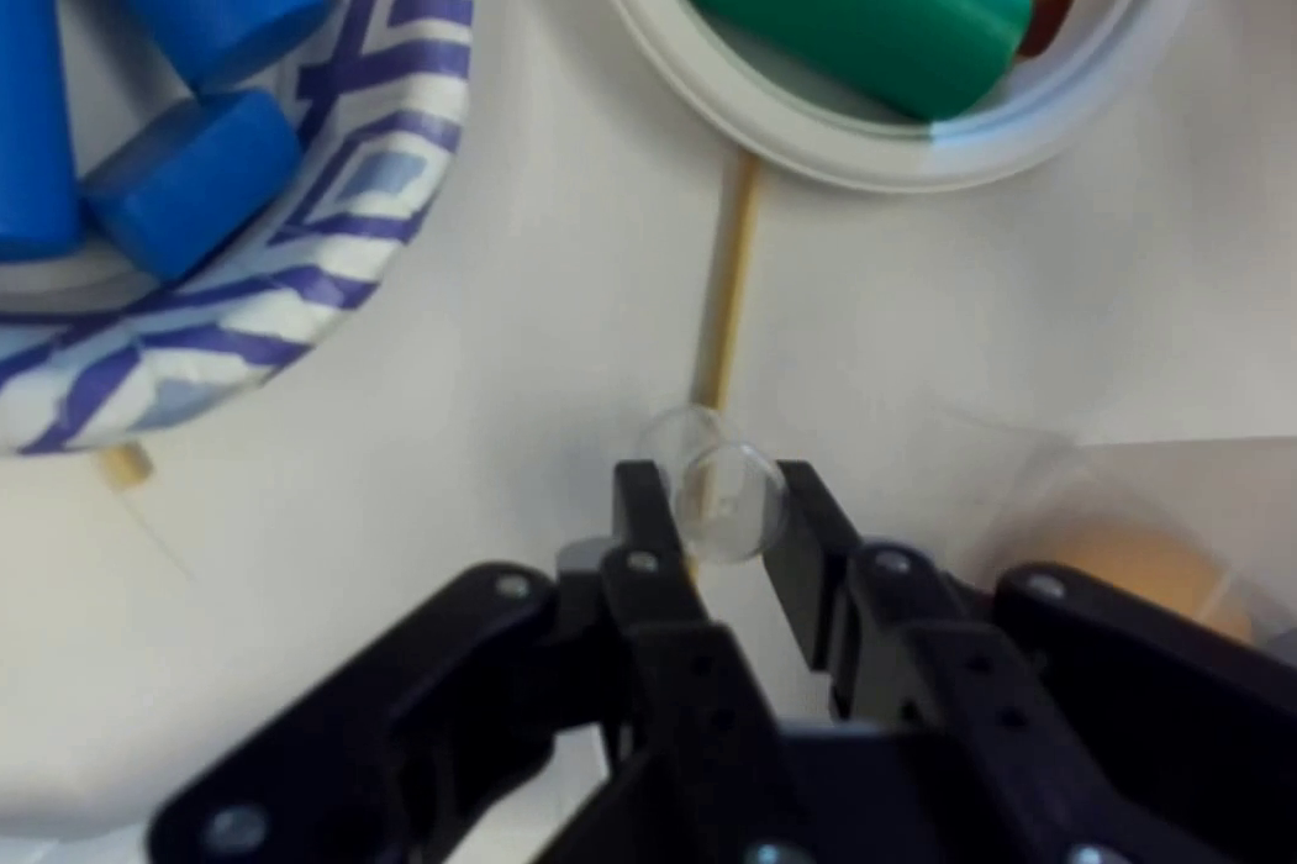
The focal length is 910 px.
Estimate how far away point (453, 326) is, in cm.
19.4
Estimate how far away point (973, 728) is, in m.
0.088
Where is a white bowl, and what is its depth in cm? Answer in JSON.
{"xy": [822, 131], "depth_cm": 18.9}
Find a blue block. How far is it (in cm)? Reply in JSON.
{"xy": [209, 164], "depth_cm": 14.4}
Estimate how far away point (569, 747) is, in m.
0.203
